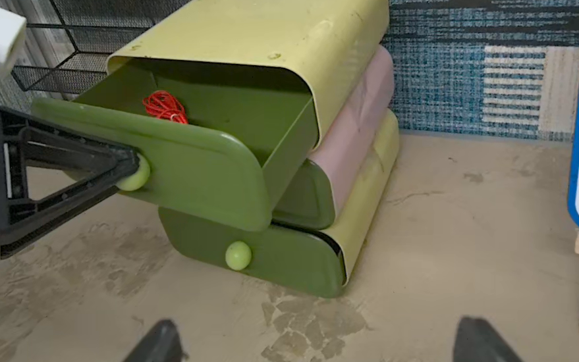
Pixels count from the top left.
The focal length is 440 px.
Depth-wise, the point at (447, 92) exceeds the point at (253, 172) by 31.9 centimeters.
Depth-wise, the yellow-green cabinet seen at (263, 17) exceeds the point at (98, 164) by 8.6 centimeters.
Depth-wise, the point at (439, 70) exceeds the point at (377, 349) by 17.1 centimeters.
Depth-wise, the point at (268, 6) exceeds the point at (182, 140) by 11.6 centimeters.
